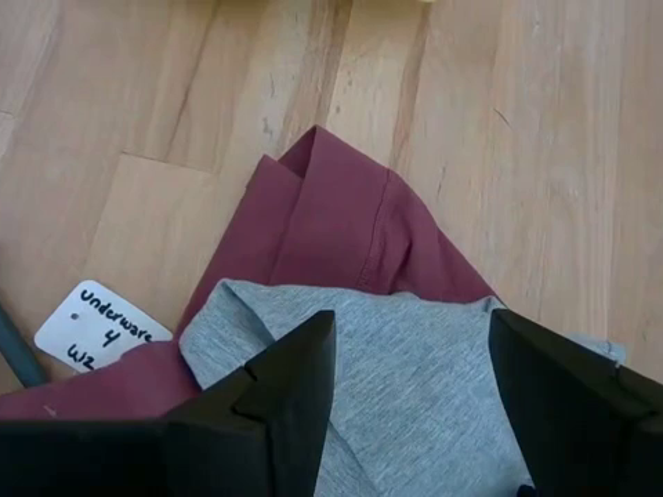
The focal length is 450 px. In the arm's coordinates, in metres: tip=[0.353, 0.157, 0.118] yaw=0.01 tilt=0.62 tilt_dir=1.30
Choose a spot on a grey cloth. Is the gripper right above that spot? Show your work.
Grey cloth: at (394, 387)
Where the gripper would land: (361, 338)
Error right in the picture ≈ 0.011 m
Error up in the picture ≈ -0.018 m
Picture right, in the arm's axes = (cos(yaw), sin(yaw)) = (cos(0.01), sin(0.01)) = (1.000, 0.010)
Picture up, in the arm's axes = (-sin(yaw), cos(yaw)) = (-0.010, 1.000)
Move = error right × picture right + error up × picture up = 0.011 × (1.000, 0.010) + (-0.018) × (-0.010, 1.000) = (0.011, -0.018) m
Target = tip + move = (0.353, 0.157) + (0.011, -0.018) = (0.364, 0.139) m
Distance to move = √(0.011² + (-0.018)²) = 0.021 m
Lined up (within 0.02 m)? 0.021 ≥ 0.02, so no
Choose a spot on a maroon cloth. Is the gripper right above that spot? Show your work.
Maroon cloth: at (340, 222)
Where the gripper would land: (361, 338)
Error right in the picture ≈ -0.004 m
Error up in the picture ≈ 0.057 m
Picture right, in the arm's axes = (cos(yaw), sin(yaw)) = (cos(0.01), sin(0.01)) = (1.000, 0.010)
Picture up, in the arm's axes = (-sin(yaw), cos(yaw)) = (-0.010, 1.000)
Move = error right × picture right + error up × picture up = -0.004 × (1.000, 0.010) + 0.057 × (-0.010, 1.000) = (-0.005, 0.057) m
Target = tip + move = (0.353, 0.157) + (-0.005, 0.057) = (0.348, 0.214) m
Distance to move = √((-0.005)² + 0.057²) = 0.057 m
Lined up (within 0.02 m)? 0.057 ≥ 0.02, so no
